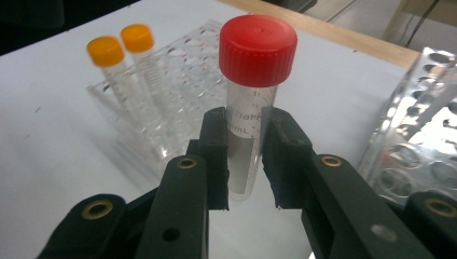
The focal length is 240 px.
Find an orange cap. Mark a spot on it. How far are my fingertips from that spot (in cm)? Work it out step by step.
Where the fingertips would meet: pixel (246, 143), depth ≈ 11.2 cm
Orange cap: pixel (135, 33), depth ≈ 15.7 cm
Forward = object depth − fingertip depth = 15.7 − 11.2 = 4.5 cm
Right of the fingertips ≈ -7.1 cm
Down from the fingertips ≈ -7.1 cm
Distance = √(forward² + right² + down²) = √(4.5² + (-7.1)² + (-7.1)²) = 11.0 cm
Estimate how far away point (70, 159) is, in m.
0.24
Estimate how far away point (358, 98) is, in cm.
29.3
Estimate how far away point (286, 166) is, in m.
0.08
